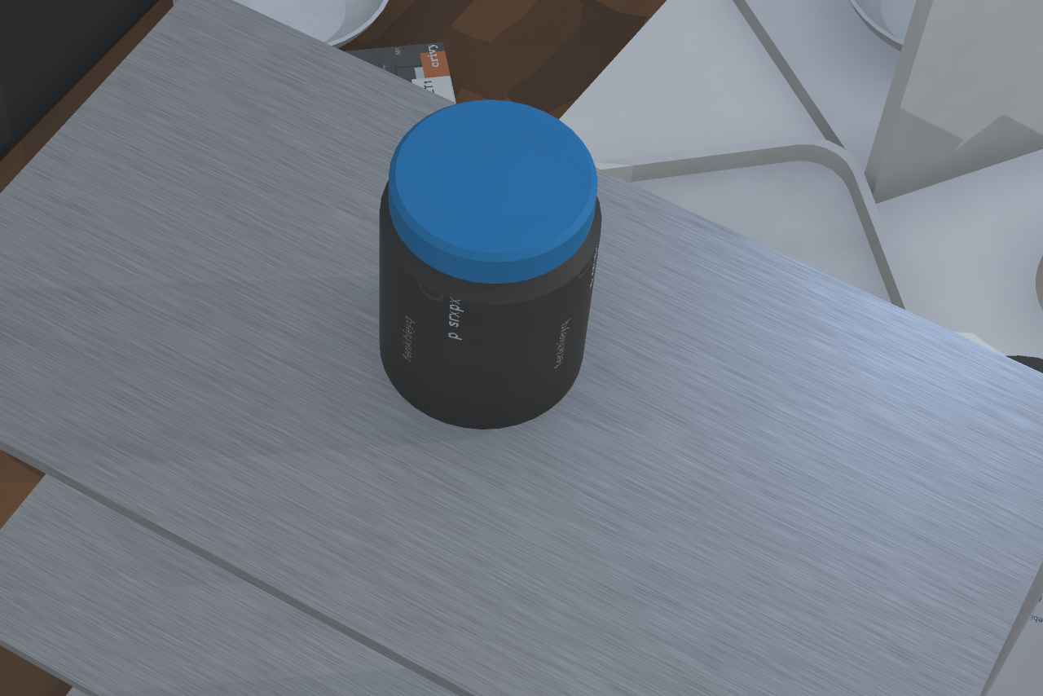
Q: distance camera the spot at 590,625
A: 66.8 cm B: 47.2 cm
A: A
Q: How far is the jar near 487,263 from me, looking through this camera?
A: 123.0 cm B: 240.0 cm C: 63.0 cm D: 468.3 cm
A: C
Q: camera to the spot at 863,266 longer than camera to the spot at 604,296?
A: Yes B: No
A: A
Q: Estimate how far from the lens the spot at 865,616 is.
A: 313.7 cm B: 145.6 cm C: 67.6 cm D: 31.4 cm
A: C
